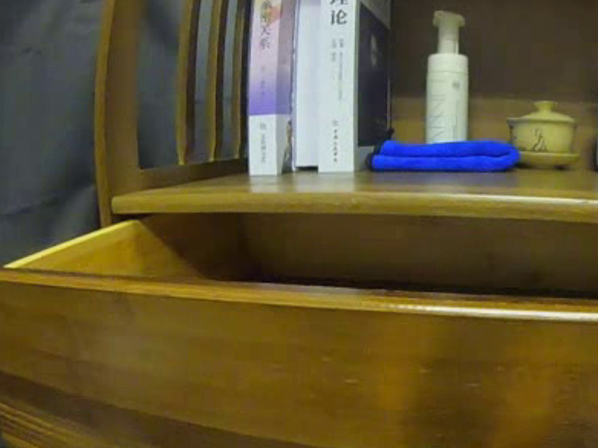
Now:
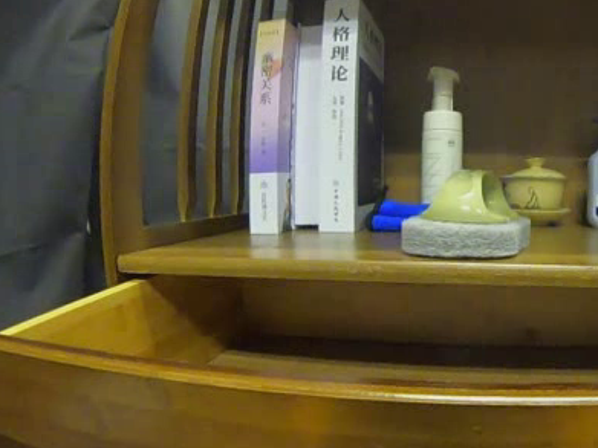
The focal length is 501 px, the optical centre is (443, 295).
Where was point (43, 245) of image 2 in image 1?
[55, 199]
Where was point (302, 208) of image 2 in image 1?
[301, 149]
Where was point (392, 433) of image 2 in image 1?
[334, 349]
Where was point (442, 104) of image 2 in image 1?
[447, 48]
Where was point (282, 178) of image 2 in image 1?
[281, 120]
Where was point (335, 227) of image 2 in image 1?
[335, 167]
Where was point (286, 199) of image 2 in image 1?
[286, 141]
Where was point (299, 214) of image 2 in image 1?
[299, 155]
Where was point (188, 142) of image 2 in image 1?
[187, 88]
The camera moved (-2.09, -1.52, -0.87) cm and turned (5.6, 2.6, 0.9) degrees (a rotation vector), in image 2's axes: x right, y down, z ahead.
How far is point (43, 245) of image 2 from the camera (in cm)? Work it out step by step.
In image 1: (55, 199)
Lens distortion: too large to triangulate
Depth by eye ≈ 67.7 cm
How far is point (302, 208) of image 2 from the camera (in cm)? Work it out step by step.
In image 1: (301, 149)
Lens distortion: too large to triangulate
Depth by eye ≈ 47.5 cm
